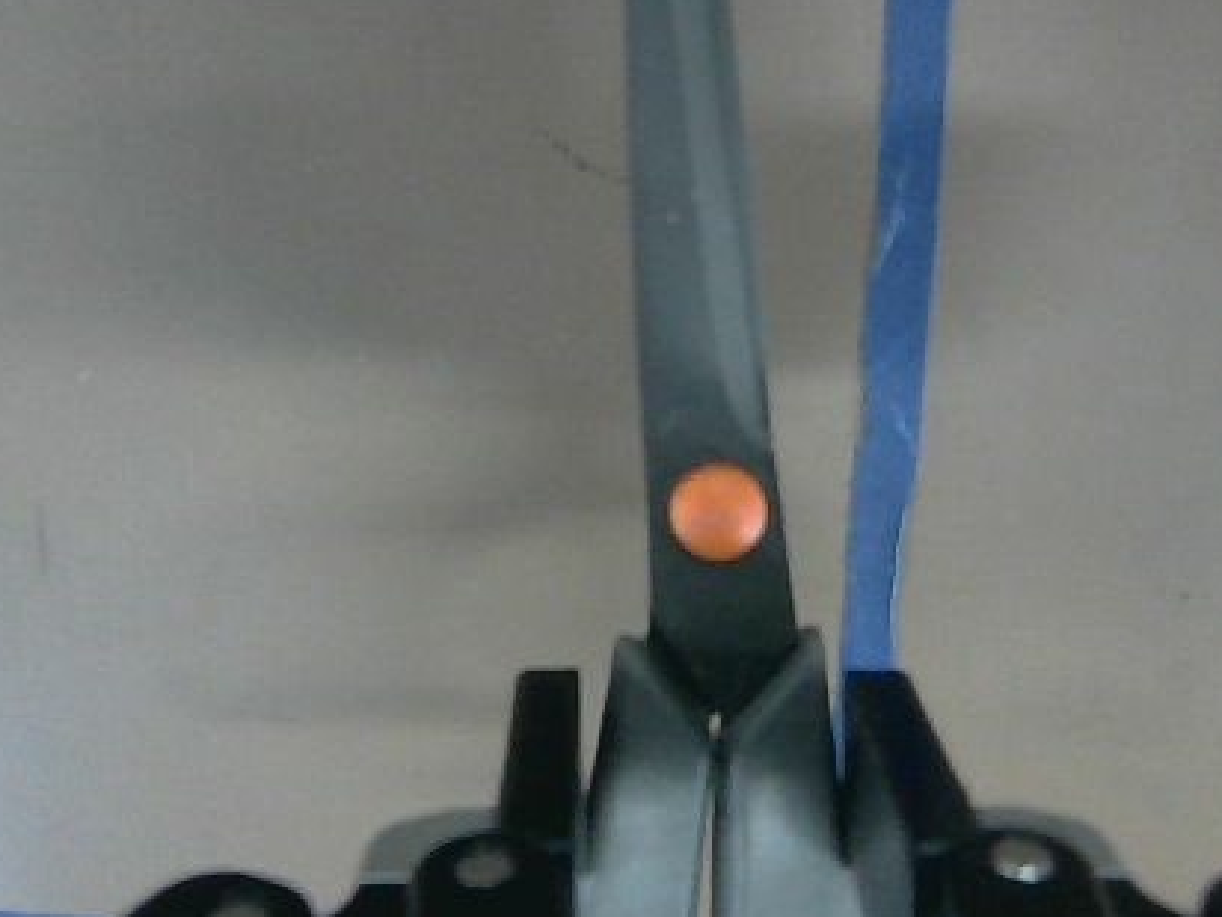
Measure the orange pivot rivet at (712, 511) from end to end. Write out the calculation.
Physical size ≈ 1.0 cm
Edge pixels: (668, 511), (766, 511)
Size in the image = 766 - 668 = 98 px
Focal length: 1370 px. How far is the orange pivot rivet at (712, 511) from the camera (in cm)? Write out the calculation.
Distance = focal length × physical size / size in the image = 1370 × 1.0 / 98 = 14.0 cm
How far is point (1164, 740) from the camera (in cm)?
24.7
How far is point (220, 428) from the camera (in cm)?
24.3
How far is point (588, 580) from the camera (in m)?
0.247
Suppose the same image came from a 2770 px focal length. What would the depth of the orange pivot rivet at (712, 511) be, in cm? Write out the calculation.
Distance = focal length × physical size / size in the image = 2770 × 1.0 / 98 = 28.3 cm
